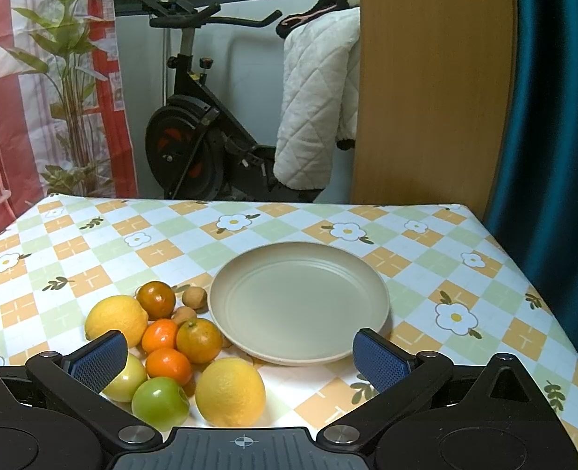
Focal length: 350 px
Out of the table at 442,251 and the beige plate at 299,303, closest to the camera is the beige plate.
In the comparison between the green apple at 159,400 and the point at 131,92, the closer to the camera is the green apple at 159,400.
The estimated depth of the white quilt at 316,110 from the camera is 84.3 cm.
In camera coordinates, the wooden panel at 433,63 has a depth of 55.9 cm.
Measured from the camera, the closer of the point at 233,211 and the exercise bike at 190,143 is the point at 233,211.
In the comparison between the point at 178,186 and the point at 529,365, the closer to the camera is the point at 529,365.
The image puts the point at 276,414 at a depth of 26.8 cm.
The 3D distance between the beige plate at 299,303 and the white quilt at 316,110 comes to 60.5 cm.
